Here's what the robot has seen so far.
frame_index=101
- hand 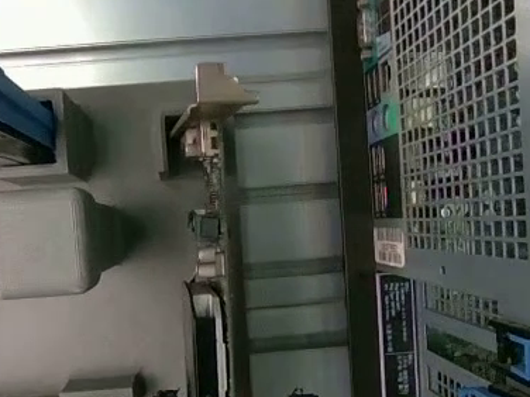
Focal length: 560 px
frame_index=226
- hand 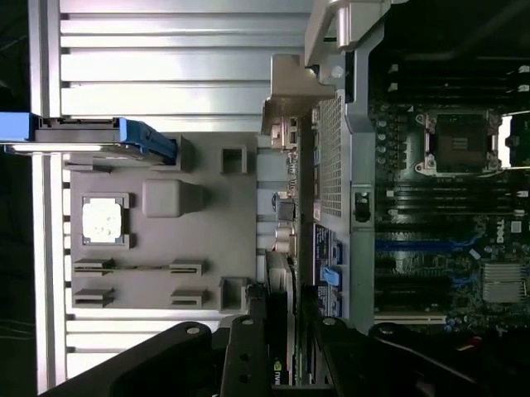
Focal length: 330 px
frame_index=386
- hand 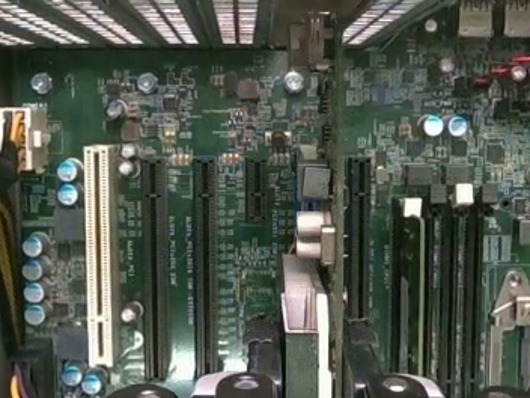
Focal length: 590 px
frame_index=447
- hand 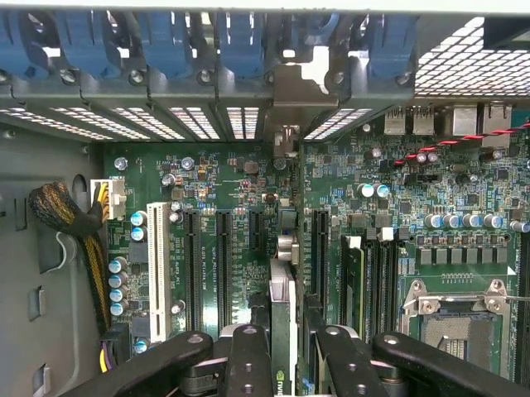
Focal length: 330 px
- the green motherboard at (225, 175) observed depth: 208 mm
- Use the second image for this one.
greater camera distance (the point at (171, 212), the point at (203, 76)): the point at (203, 76)
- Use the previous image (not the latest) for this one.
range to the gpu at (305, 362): 135 mm
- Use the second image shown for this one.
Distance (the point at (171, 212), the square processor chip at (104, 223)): 169 mm
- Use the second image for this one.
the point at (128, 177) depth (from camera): 380 mm
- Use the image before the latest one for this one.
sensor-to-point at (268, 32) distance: 194 mm
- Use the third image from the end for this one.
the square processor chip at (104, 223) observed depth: 366 mm
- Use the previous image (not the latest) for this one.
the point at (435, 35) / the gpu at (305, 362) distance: 155 mm
